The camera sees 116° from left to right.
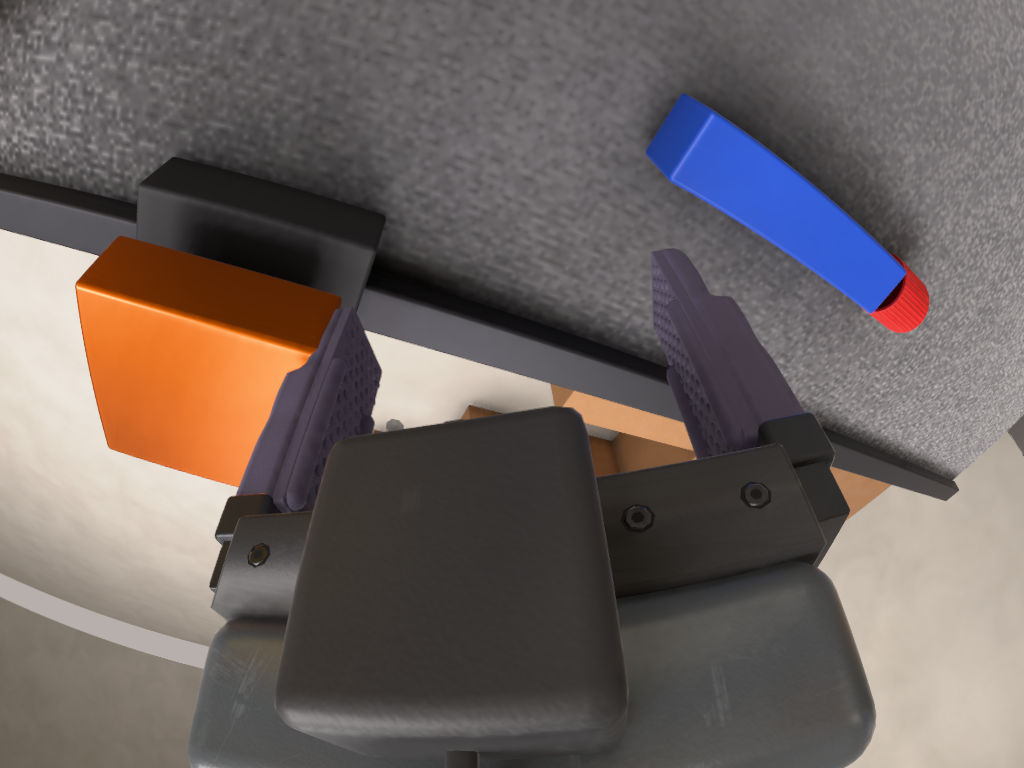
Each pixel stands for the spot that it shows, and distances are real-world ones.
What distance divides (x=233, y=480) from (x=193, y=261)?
87 millimetres

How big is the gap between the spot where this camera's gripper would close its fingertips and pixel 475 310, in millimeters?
67

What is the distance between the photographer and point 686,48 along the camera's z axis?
15.1cm

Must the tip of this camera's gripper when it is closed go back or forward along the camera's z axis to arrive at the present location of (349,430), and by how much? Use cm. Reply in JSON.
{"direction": "back", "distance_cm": 2.1}

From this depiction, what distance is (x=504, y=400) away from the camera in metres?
1.513

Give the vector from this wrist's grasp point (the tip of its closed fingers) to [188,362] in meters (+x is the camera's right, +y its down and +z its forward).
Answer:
(-0.097, 0.015, -0.024)

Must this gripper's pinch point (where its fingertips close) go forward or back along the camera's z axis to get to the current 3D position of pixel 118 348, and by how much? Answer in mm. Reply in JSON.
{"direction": "back", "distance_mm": 31}

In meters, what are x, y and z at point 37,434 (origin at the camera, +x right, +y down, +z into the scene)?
(-2.002, 0.213, 1.460)

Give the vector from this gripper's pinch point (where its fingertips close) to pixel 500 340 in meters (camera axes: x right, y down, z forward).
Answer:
(-0.003, 0.003, 0.069)

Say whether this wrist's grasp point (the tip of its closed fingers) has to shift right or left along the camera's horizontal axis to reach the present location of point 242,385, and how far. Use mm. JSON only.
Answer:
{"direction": "left", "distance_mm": 82}

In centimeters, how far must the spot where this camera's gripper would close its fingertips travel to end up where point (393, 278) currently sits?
7.8

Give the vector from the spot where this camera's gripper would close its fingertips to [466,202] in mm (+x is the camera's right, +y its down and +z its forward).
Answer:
(-17, -51, 37)

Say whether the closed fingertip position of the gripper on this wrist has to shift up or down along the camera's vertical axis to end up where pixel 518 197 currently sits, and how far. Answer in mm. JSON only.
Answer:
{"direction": "up", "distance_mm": 53}

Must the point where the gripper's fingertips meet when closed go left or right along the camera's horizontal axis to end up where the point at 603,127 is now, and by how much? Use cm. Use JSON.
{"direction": "right", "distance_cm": 3.7}

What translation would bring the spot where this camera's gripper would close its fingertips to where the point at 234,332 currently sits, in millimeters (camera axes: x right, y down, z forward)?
(-77, 7, -29)

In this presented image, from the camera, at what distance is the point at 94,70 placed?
125 mm

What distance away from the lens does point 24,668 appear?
9.630ft

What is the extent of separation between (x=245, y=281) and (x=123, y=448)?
0.094m

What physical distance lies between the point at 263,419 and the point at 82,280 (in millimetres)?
76

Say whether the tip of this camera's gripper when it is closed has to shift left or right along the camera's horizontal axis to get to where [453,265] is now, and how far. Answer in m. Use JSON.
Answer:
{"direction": "left", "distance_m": 0.024}
